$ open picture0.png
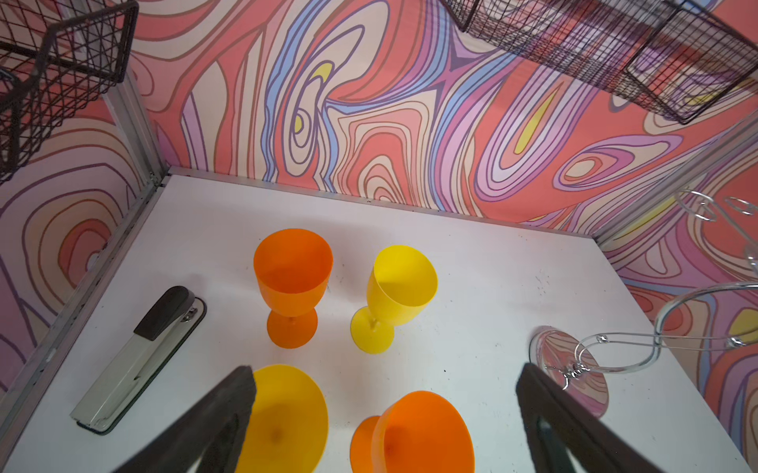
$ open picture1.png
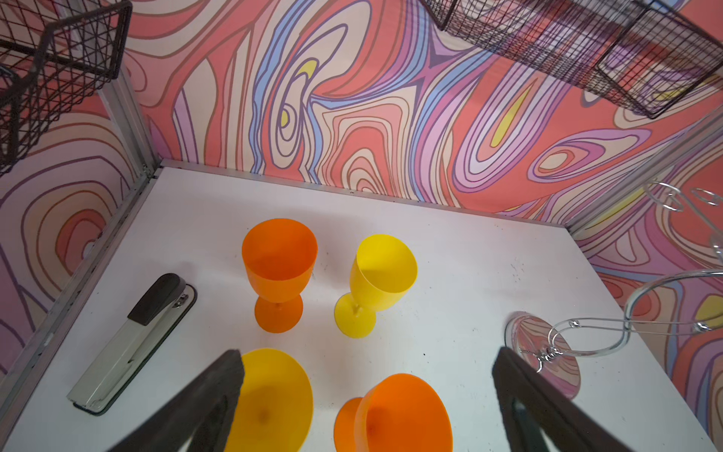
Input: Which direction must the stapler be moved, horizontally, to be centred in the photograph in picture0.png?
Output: right
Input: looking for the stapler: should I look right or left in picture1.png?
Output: left
